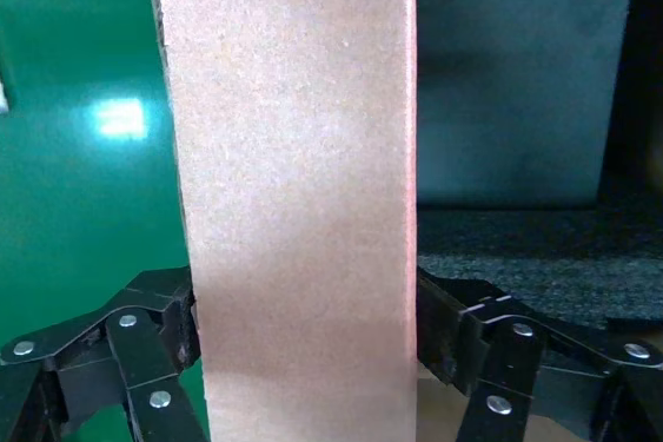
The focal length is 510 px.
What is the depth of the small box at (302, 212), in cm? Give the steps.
Real size ≈ 5.7 cm
Edge pixels: (184, 213), (415, 212)
Size in pixels = √((415 − 184)² + (213 − 212)²) = 231 px
Distance from the camera = focal length × real size ÷ size in pixels = 510 × 5.7 ÷ 231 = 12.6 cm
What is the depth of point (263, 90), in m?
0.12
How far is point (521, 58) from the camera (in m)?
0.37
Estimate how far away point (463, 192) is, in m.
0.42
